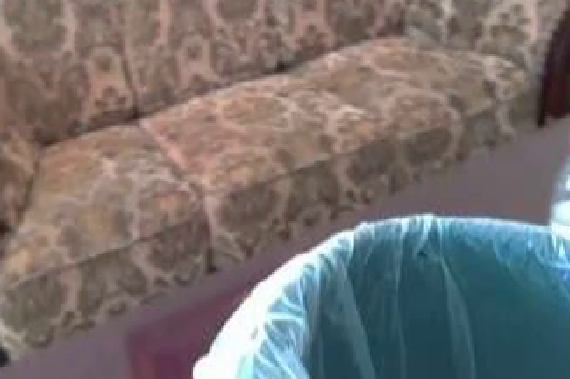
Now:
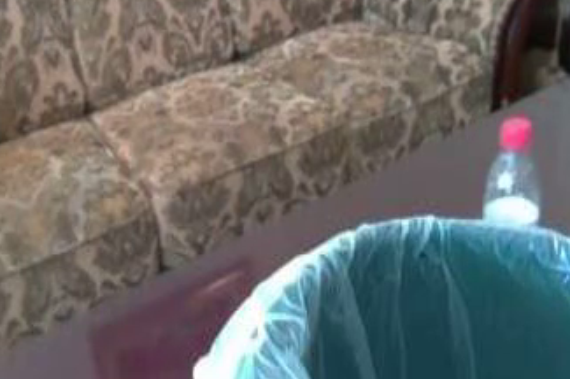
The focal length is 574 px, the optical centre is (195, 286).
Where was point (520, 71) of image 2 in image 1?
[566, 88]
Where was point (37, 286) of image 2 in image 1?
[93, 281]
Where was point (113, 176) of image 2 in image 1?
[165, 177]
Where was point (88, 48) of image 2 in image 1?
[138, 54]
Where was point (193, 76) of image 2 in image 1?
[239, 85]
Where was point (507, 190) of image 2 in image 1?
out of view
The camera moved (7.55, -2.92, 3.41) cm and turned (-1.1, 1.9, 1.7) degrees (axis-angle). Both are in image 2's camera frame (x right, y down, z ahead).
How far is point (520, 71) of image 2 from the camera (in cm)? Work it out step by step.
In image 1: (566, 88)
Lens distortion: small, but non-square pixels can throw off triangulation
Depth by eye ≈ 178.9 cm
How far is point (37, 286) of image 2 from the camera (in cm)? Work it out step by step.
In image 1: (93, 281)
Lens distortion: small
Without the rotation = (93, 281) rotated by (1.1, -1.9, -1.7) degrees = (73, 273)
Parallax in x = 73 − 37 = 36 px
Pixels from centre = 73 − 195 = -122 px
Depth = (focal length × move right − pixels from centre × move ahead) ÷ parallax = (574 × 7.55 − (-122) × 3.41) ÷ 36 = (4333.7 − (-416.02)) ÷ 36 = 4749.72 ÷ 36 = 131.9 cm
